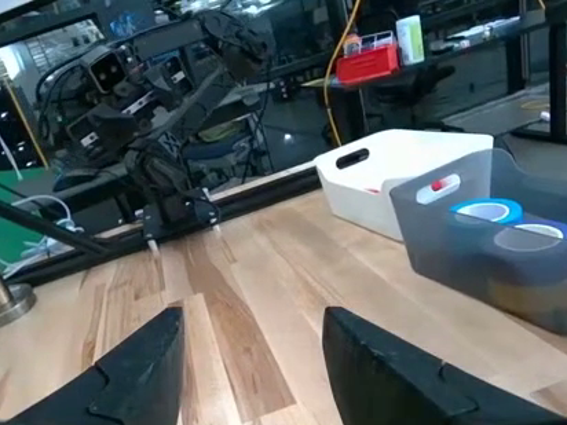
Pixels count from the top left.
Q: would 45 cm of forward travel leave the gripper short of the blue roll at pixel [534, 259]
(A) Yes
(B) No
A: B
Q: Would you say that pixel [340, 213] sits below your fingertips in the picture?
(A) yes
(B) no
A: B
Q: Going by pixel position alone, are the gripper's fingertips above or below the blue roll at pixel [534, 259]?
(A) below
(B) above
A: A
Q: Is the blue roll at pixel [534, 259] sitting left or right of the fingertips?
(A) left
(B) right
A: B
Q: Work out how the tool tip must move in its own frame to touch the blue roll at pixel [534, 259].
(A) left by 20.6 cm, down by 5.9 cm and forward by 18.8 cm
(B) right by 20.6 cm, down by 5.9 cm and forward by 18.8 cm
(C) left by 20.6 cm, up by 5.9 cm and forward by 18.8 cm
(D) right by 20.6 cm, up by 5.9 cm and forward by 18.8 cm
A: B
